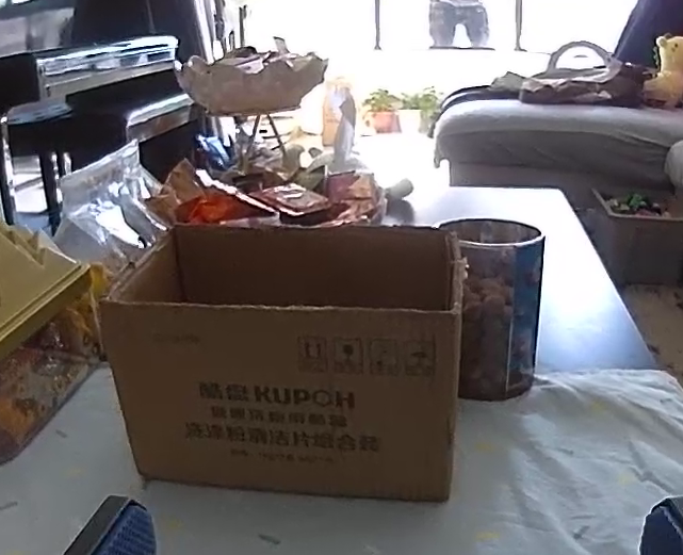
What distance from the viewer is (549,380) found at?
0.560 meters

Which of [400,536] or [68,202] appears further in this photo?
[68,202]

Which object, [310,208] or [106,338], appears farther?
[310,208]

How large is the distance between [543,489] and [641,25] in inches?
103.49

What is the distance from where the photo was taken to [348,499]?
0.439 meters

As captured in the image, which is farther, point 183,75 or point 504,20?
point 504,20

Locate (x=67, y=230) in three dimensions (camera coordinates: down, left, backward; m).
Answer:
(-0.054, 0.306, -0.688)

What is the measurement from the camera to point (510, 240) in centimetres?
57.6

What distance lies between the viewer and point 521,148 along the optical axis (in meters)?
1.979

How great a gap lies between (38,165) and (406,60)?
269.3 cm

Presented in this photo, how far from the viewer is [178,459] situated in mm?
448

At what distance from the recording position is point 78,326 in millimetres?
597

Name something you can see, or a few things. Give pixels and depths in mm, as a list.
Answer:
- open cardboard box (289, 369): 400 mm

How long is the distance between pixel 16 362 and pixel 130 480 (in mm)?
145

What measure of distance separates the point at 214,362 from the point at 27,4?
2.131m

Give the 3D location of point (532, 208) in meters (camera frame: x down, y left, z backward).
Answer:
(-0.123, -0.331, -1.112)

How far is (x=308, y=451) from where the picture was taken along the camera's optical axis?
426 millimetres

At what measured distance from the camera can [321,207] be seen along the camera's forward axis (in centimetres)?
74.6
